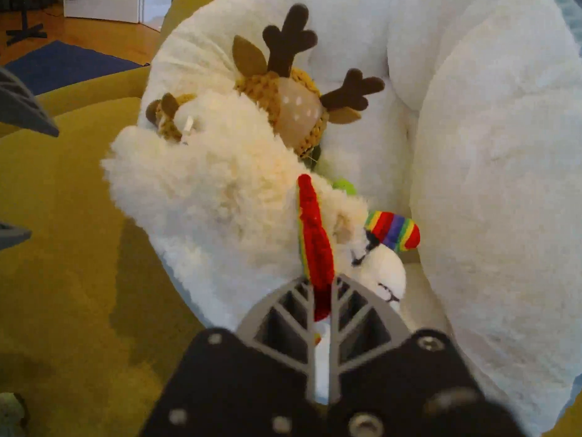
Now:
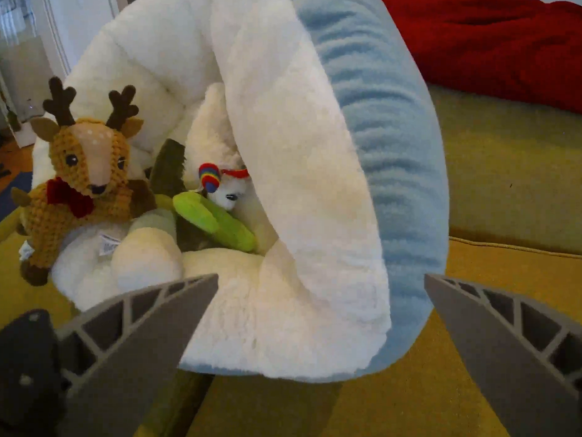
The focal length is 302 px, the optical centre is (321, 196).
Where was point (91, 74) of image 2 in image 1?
[254, 8]
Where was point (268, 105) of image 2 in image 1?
[536, 194]
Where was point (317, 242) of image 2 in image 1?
[530, 345]
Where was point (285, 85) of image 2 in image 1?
[569, 190]
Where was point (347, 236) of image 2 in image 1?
[566, 354]
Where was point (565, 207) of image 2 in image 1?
out of view
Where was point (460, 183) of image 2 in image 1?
hidden
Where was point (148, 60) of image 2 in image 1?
[318, 23]
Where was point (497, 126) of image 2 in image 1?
out of view
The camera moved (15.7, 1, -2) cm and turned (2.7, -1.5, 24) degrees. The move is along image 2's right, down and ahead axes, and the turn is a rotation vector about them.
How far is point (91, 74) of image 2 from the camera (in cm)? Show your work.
Same point in image 1: (254, 8)
Lens distortion: too large to triangulate
Depth ~ 34.9 cm
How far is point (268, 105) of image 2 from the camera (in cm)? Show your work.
Same point in image 1: (536, 194)
Lens distortion: too large to triangulate
Depth ~ 18.9 cm
